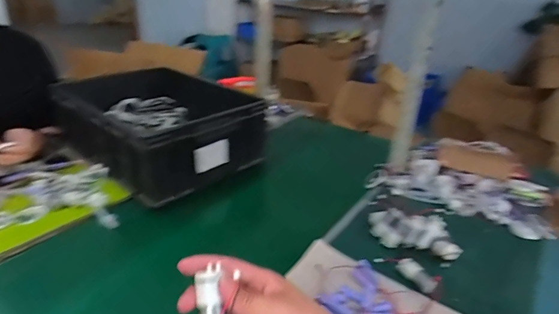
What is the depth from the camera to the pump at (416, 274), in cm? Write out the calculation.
Edges: (399, 260), (434, 290)
True size across the view ≈ 7.7 cm
Size in the image = √((434 - 399)² + (290 - 260)²) = 46 px
Focal length ≈ 380 px
Depth = focal length · true size / size in the image = 380 · 7.7 / 46 = 63.6 cm
